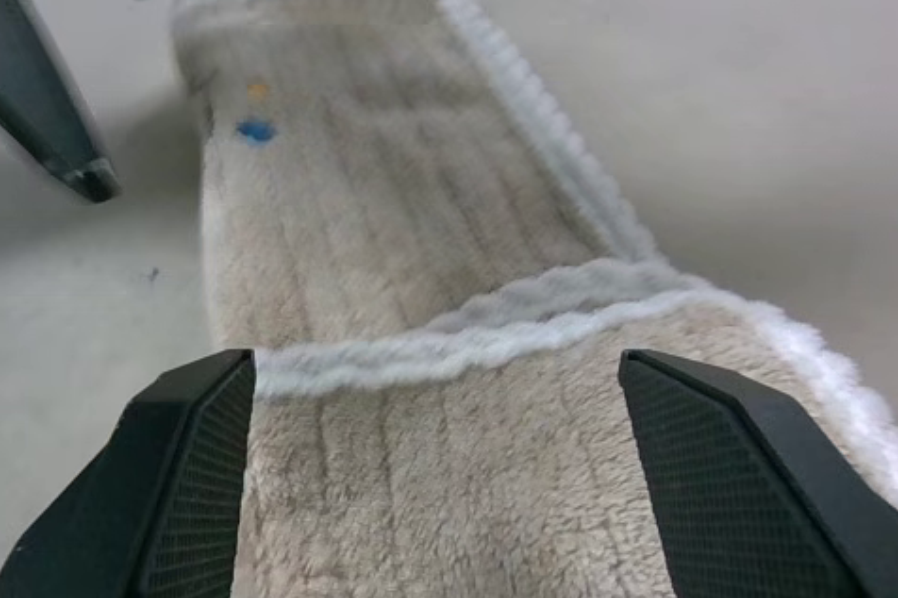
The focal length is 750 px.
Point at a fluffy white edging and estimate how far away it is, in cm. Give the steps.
Location: (604, 282)
Edge pixels: (440, 315), (673, 269)
Span in the image = sqrt((673 - 440)^2 + (315 - 269)^2) = 237 px
Physical span ≈ 5.2 cm
Depth = focal length * physical span / span in the image = 750 * 5.2 / 237 = 16.5 cm
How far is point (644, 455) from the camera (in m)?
0.10
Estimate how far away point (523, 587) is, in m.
0.12
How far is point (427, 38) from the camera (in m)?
0.24
